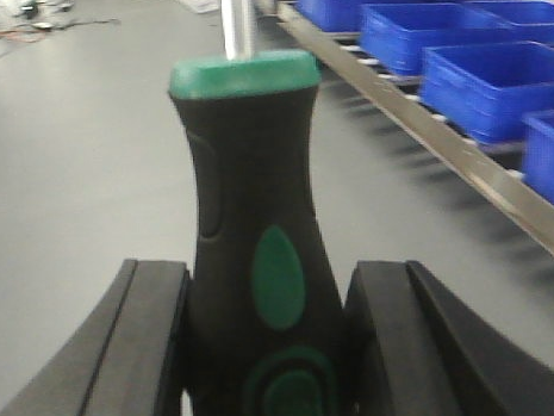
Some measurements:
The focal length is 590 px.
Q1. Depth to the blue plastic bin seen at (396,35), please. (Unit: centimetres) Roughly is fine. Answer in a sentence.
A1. The estimated depth of the blue plastic bin seen at (396,35) from the camera is 193 cm.

